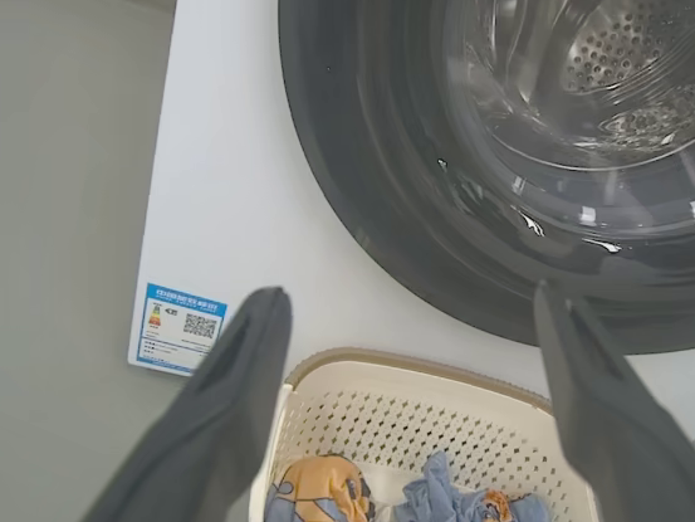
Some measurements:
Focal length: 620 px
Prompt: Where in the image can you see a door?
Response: 357,130

